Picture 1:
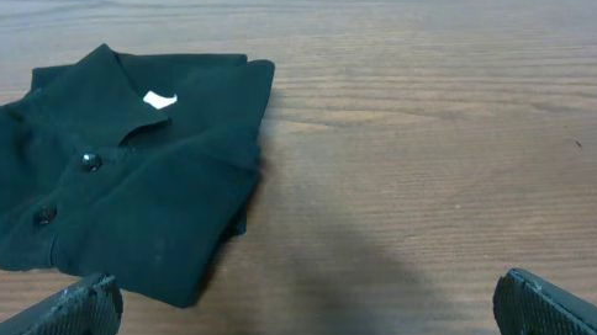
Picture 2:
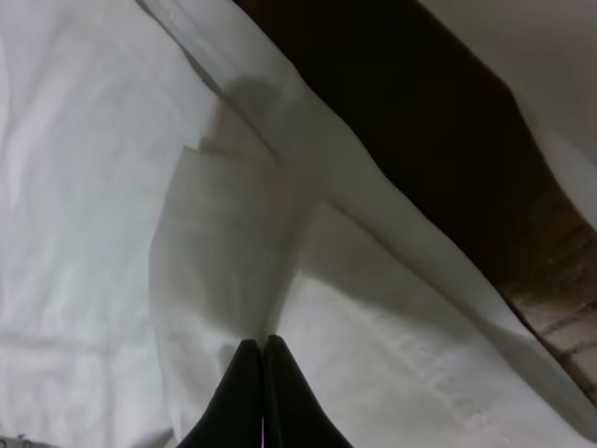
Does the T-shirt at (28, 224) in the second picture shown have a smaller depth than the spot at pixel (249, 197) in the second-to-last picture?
yes
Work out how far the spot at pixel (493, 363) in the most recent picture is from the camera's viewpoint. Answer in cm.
approx. 10.7 cm
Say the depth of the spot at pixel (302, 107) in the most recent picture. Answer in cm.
approx. 11.2 cm
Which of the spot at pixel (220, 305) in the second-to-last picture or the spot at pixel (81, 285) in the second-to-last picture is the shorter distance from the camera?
the spot at pixel (81, 285) in the second-to-last picture
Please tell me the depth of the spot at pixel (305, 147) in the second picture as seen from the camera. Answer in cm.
approx. 11.4 cm
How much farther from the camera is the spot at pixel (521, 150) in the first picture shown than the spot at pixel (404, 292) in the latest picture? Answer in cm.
18.0 cm
